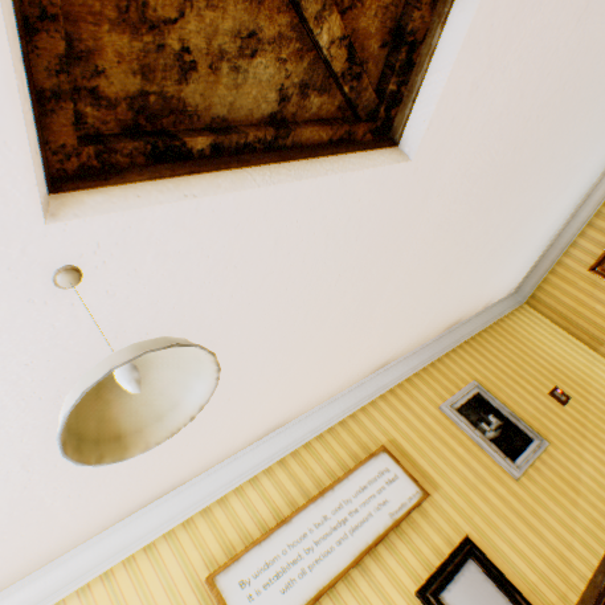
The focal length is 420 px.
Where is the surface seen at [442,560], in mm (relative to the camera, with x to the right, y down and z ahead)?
(1155, 2146, 3510)

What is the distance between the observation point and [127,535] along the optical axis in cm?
303

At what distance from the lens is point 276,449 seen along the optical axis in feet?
12.7

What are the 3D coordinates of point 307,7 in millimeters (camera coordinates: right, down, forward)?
(16, -1167, 1724)

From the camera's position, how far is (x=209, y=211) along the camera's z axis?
1.79 m

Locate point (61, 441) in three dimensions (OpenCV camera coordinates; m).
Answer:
(-0.63, 0.36, 1.05)

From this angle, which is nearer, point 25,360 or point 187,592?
point 25,360

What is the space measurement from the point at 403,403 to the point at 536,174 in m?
2.63

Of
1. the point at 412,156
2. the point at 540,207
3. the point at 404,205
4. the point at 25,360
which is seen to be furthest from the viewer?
the point at 540,207

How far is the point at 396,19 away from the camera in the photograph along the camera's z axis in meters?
2.12

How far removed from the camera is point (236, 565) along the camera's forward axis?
3.04 meters

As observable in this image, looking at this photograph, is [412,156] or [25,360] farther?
[412,156]

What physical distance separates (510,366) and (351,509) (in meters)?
3.22

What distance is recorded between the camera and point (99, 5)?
1299mm

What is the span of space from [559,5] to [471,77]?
0.70 meters

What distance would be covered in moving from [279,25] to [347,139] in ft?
2.34

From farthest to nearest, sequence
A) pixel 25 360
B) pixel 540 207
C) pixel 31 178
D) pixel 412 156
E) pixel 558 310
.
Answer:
pixel 558 310
pixel 540 207
pixel 412 156
pixel 25 360
pixel 31 178

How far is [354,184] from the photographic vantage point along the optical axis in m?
2.34

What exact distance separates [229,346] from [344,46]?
5.44ft

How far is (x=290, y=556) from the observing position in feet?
10.4

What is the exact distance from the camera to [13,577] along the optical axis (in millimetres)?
2598

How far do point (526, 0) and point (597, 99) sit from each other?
215 centimetres
